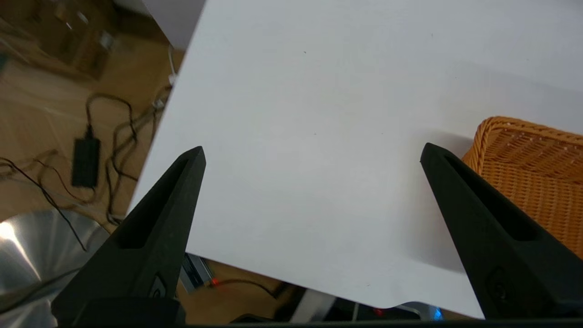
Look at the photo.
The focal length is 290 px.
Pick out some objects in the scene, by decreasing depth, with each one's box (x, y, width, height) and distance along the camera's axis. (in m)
black cable: [105, 86, 66, 139]; 1.144 m
black cable: [0, 149, 58, 29]; 1.124 m
black power adapter: [71, 125, 29, 63]; 1.120 m
silver metal bowl: [0, 210, 109, 118]; 1.069 m
cardboard box: [0, 0, 117, 78]; 0.967 m
brown wicker basket: [462, 117, 121, 142]; 0.447 m

